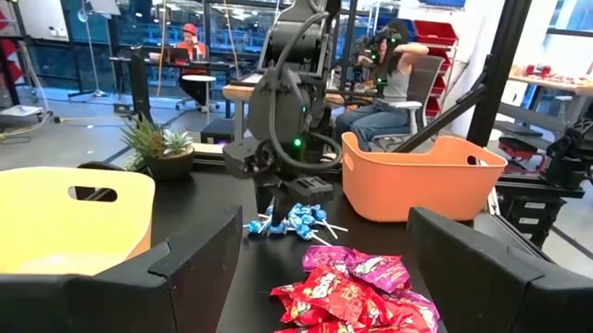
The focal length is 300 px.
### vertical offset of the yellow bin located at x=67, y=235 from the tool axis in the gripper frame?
153 millimetres down

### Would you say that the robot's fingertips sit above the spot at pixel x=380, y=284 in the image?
Yes

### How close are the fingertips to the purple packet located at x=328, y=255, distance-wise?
Approx. 304 millimetres

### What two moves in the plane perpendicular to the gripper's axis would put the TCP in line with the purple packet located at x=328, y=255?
27 millimetres to the right and 187 millimetres down

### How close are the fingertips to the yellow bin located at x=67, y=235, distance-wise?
Approx. 412 millimetres

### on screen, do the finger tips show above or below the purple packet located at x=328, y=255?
Above

